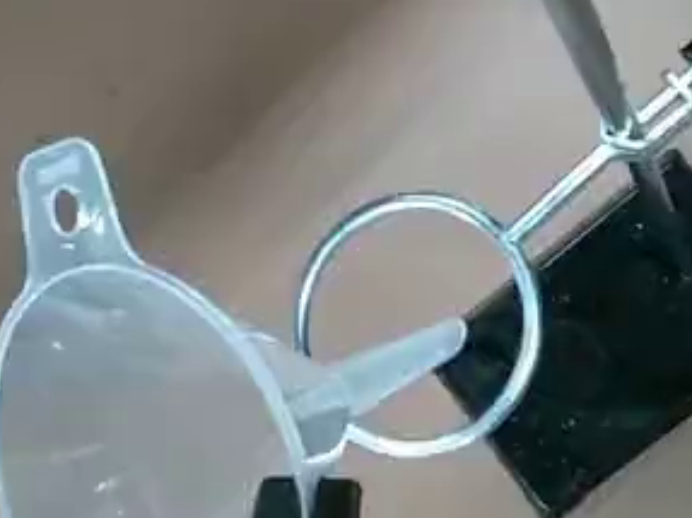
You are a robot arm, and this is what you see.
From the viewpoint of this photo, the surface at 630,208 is 57.6 cm away.
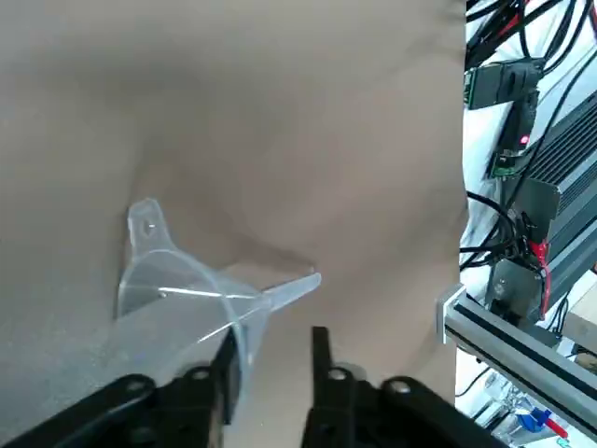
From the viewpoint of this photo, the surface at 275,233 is 23.0 cm away.
